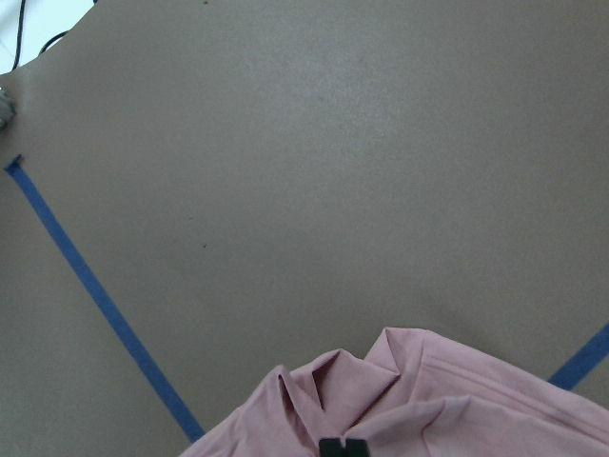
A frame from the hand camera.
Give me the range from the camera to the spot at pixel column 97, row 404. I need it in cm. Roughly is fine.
Estimated at 27 centimetres.
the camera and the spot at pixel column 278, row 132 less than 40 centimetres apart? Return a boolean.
true
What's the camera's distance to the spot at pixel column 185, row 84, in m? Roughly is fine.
Its depth is about 0.31 metres.
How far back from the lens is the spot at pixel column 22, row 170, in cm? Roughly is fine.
It's 33 centimetres away.
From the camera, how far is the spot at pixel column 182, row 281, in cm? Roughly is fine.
The camera is 27 centimetres from the spot at pixel column 182, row 281.
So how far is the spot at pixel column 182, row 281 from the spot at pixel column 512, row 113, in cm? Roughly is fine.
About 22 centimetres, straight-line.
